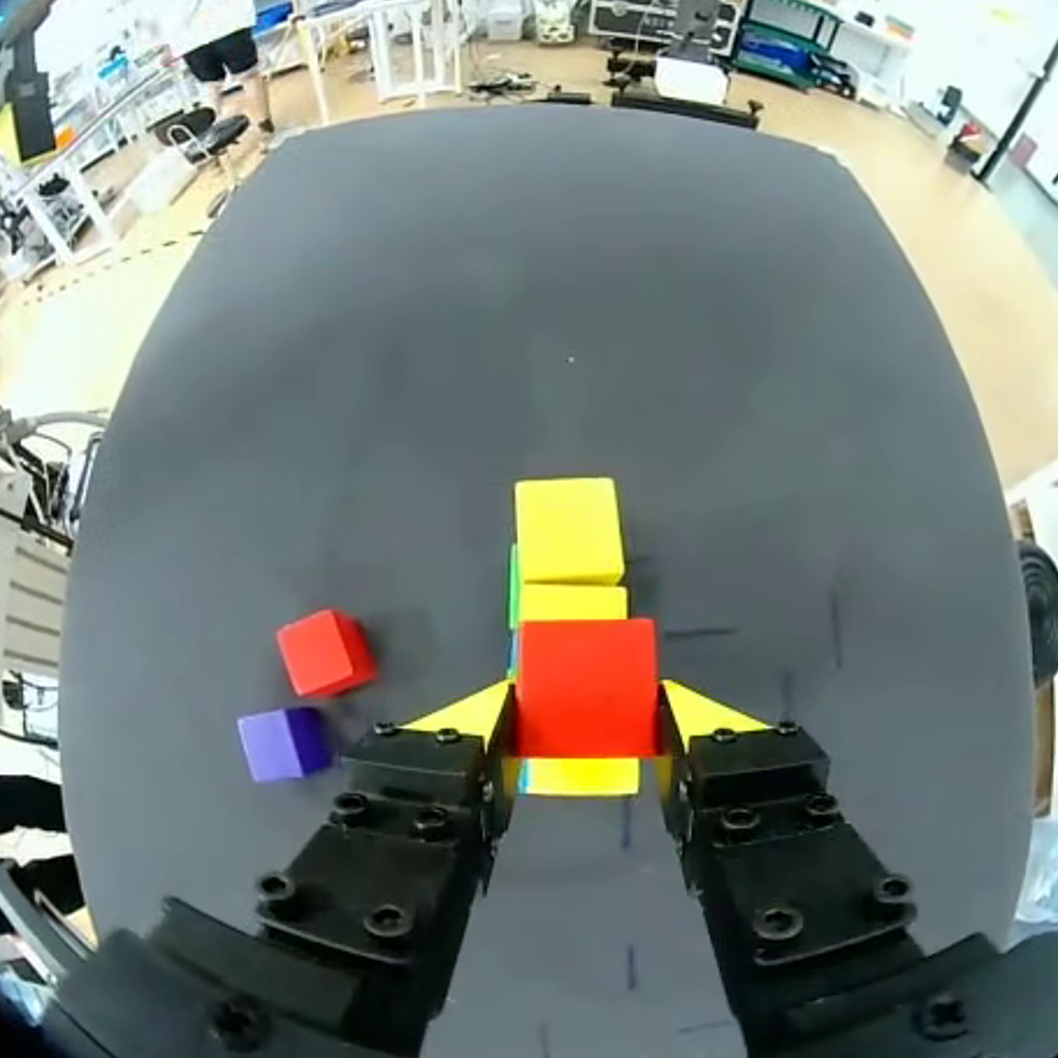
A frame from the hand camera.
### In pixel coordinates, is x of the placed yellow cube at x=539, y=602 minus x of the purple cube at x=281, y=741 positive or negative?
positive

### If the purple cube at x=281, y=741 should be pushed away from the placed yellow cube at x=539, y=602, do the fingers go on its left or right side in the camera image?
right

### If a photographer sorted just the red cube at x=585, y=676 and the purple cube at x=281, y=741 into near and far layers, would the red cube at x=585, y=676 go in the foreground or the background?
the foreground

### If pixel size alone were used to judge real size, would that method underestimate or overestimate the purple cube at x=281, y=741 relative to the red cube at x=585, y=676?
underestimate

